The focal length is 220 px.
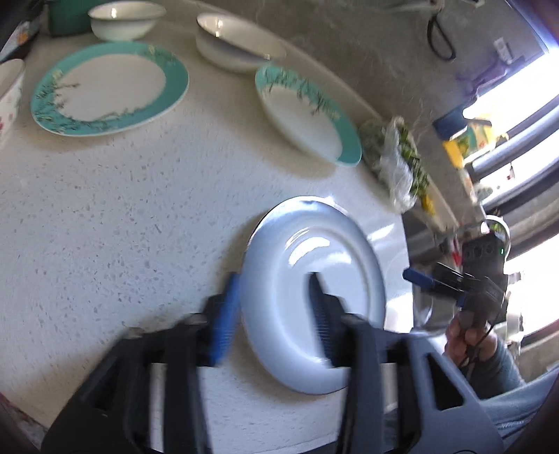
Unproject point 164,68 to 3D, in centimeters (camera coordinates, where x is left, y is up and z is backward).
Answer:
(13.4, 19.0, -18.4)

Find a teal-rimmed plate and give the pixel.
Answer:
[108, 87]

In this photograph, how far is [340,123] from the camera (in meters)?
0.351

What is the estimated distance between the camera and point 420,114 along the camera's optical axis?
366 mm

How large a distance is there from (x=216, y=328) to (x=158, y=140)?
0.513 ft

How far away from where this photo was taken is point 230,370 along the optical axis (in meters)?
0.118

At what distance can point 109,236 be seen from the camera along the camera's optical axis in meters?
0.107

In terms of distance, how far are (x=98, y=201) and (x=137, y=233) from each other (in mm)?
38

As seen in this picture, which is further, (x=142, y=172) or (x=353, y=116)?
(x=353, y=116)

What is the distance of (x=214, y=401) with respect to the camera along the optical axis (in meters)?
0.100

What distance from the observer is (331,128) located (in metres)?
0.334

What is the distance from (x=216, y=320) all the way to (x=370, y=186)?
35.0 centimetres

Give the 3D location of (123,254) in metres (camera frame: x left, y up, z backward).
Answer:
(0.094, -0.019, -0.109)

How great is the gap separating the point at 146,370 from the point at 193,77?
0.292m

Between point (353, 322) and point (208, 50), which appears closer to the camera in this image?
point (353, 322)

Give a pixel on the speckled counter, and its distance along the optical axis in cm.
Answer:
(122, 217), 11.6 cm

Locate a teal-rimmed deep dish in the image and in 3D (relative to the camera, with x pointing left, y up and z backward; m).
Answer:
[307, 115], at (-0.052, 0.172, -0.307)

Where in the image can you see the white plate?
[285, 291]

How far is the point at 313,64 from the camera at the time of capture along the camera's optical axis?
12.85 inches

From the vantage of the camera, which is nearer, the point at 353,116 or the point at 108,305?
the point at 108,305

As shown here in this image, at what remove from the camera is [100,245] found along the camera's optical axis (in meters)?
0.101
